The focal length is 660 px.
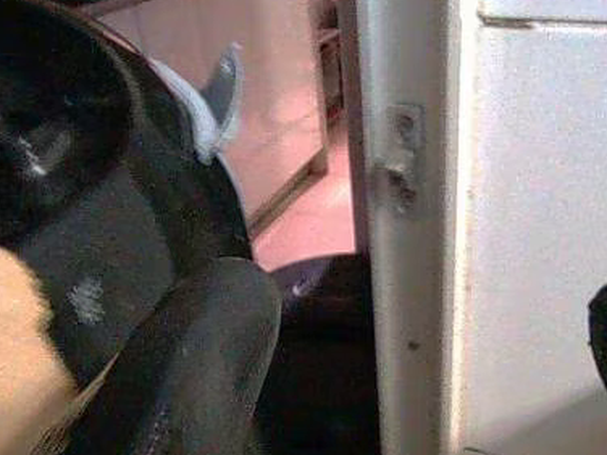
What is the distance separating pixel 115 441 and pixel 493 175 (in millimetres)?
272

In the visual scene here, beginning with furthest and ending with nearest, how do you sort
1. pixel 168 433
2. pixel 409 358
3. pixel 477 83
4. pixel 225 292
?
pixel 409 358
pixel 477 83
pixel 225 292
pixel 168 433

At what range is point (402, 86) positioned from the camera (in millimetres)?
314

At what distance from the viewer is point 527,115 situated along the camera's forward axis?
28.8cm

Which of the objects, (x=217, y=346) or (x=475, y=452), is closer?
(x=217, y=346)

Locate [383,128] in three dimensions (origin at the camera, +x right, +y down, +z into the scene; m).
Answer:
(0.041, -0.050, 0.330)

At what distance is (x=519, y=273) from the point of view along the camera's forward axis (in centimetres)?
33.3

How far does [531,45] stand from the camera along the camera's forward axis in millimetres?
271

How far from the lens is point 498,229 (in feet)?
1.065

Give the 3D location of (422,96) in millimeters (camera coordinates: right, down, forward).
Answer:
(57, -63, 310)

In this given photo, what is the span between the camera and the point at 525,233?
32.0cm

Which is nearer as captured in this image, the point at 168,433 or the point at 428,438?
the point at 168,433

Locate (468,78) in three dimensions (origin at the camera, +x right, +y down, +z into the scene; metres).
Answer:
(0.074, -0.066, 0.286)

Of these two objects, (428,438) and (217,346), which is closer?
(217,346)

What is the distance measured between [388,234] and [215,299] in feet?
0.899

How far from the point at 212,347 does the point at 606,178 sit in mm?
260

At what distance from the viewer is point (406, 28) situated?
0.301 metres

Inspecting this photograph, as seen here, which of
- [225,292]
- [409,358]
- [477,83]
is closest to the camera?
[225,292]

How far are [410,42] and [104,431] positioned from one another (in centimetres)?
26.9

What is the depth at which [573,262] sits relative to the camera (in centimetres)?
31.7

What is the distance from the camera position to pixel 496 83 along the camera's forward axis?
28.4cm

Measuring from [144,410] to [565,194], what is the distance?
0.904 feet

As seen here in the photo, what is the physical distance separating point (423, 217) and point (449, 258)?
0.027 meters
